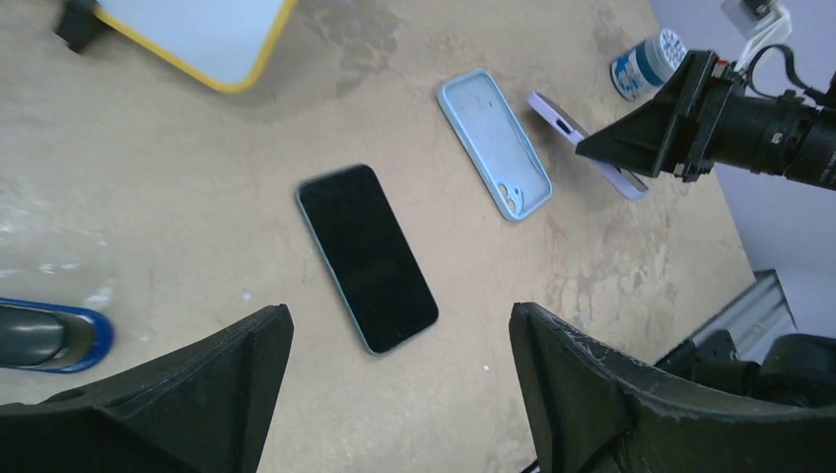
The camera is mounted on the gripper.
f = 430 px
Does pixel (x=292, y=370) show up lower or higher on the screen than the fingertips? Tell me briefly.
Pixel (x=292, y=370) is lower in the picture.
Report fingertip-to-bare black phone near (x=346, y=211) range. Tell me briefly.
Around 20.0 centimetres to the bare black phone near (x=346, y=211).
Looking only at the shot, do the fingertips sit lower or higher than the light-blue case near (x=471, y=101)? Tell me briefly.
In the shot, the fingertips appear lower than the light-blue case near (x=471, y=101).
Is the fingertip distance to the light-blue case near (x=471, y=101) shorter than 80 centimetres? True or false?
true
